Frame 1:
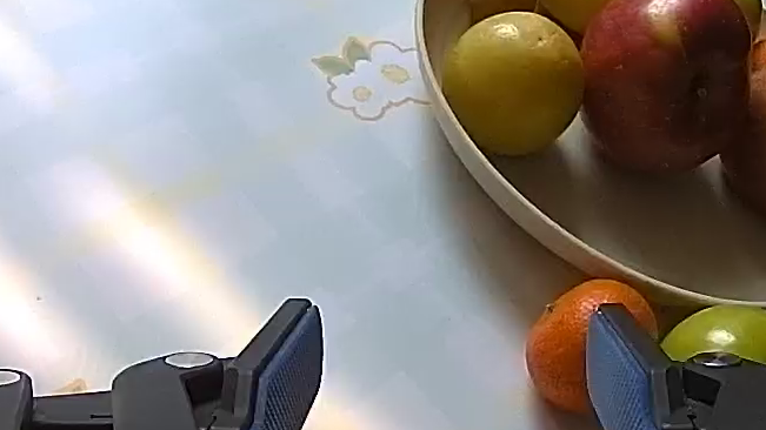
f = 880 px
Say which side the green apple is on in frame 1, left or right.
right
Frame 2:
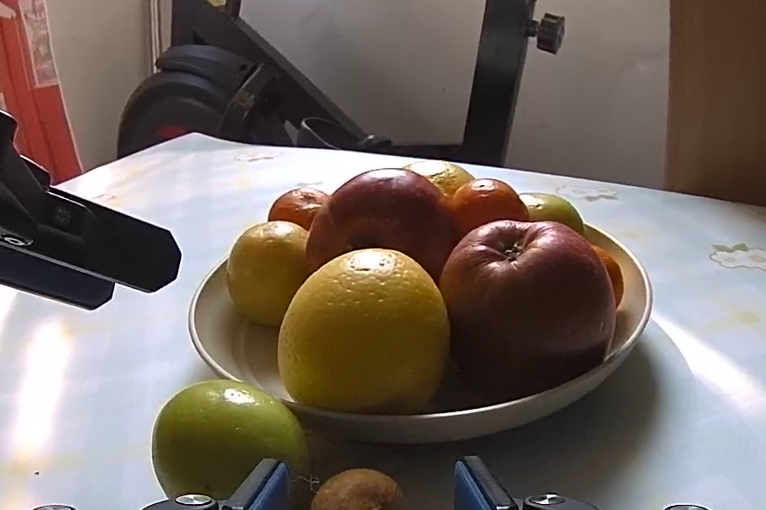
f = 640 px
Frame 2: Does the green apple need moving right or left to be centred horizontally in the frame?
right
